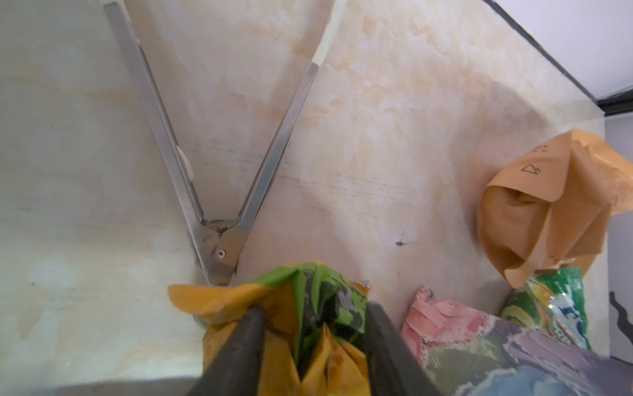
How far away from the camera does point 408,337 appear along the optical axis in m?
0.210

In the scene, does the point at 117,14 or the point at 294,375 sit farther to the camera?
the point at 117,14

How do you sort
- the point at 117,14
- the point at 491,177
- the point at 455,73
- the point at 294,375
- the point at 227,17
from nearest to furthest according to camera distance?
the point at 294,375, the point at 117,14, the point at 227,17, the point at 455,73, the point at 491,177

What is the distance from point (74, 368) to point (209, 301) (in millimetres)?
95

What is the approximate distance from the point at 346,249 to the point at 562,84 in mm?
501

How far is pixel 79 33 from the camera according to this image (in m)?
0.115

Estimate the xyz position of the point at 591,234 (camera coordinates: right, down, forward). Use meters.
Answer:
(0.249, 0.031, 0.231)

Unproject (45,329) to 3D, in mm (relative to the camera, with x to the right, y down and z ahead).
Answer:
(-125, 56, 116)

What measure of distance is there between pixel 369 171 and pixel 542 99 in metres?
0.362

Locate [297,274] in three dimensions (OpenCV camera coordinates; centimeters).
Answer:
(-0.7, 2.6, 9.3)

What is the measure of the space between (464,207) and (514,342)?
135mm

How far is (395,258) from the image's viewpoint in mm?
224

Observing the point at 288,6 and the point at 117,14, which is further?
the point at 288,6

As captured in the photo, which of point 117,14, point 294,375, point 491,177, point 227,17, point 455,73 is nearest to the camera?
point 294,375

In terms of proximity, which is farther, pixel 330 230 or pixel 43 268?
pixel 330 230

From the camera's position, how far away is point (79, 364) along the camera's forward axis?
4.81 inches

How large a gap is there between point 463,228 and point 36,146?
33.4 cm

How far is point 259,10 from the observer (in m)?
0.159

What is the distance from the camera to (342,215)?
196mm

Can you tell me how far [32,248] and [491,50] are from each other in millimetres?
446

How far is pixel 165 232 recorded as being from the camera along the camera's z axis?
13.7 cm

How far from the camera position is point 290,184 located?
0.569 feet

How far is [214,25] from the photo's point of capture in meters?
0.146
